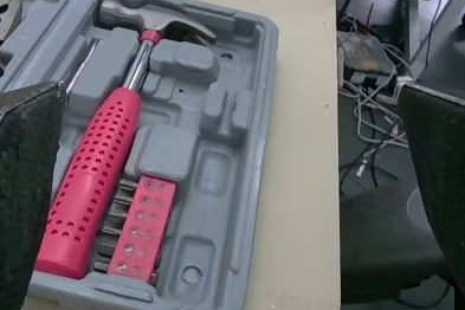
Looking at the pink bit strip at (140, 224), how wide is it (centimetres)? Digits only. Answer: 1.7
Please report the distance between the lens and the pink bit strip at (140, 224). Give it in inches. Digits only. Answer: 7.4
